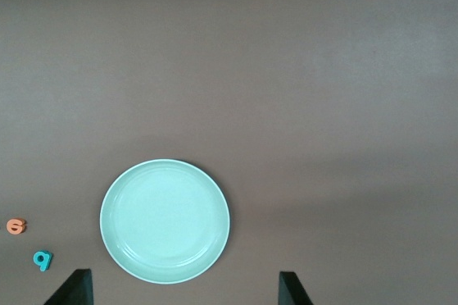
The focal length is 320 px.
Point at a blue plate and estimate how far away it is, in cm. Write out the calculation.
Location: (164, 215)
Edge pixels: (100, 221), (229, 221)
Size in pixels = 229 − 100 = 129 px
True size ≈ 19.8 cm
Depth = focal length × true size / size in pixels = 320 × 19.8 / 129 = 49.1 cm
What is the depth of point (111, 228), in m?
0.495
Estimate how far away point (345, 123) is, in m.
0.490
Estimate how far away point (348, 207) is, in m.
0.509
